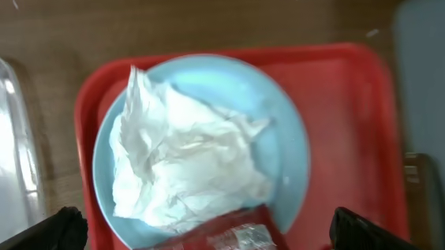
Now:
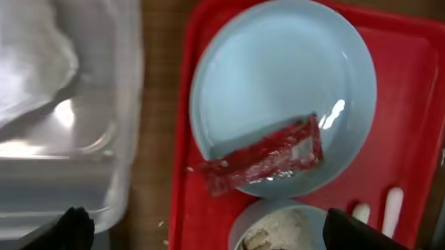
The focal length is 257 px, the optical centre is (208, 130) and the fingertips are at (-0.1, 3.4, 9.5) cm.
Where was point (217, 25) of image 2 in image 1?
[112, 97]
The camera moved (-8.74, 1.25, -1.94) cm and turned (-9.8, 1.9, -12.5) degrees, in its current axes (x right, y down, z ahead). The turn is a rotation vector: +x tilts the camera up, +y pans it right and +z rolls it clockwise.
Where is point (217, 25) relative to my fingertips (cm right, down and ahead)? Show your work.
In image 1: (112, 97)
Lens distortion: small
Without the rotation = (112, 97) rotated by (9.8, -1.9, 12.5) degrees = (113, 28)
Disparity in x = 113 - 217 = -104 px
Pixels from centre = 113 - 208 = -95 px
Depth = (focal length * move right - pixels from centre * move ahead) / disparity = (257 * (-8.74) - (-95) * (-1.94)) / (-104) = (-2246.18 - 184.3) / (-104) = -2430.48 / (-104) = 23.4 cm
Right of the camera = (x - centre x) * depth / focal length = (217 - 208) * 23.4 / 257 = 0.8 cm
Down from the camera = (y - centre y) * depth / focal length = (25 - 130) * 23.4 / 257 = -9.6 cm
From the fingertips = (right, down, depth) - fingertips = (0.8, -9.6, 23.4) - (-0.1, 3.4, 9.5) = (0.9, -13.0, 13.9) cm
Would the fingertips close on that exact spot? no
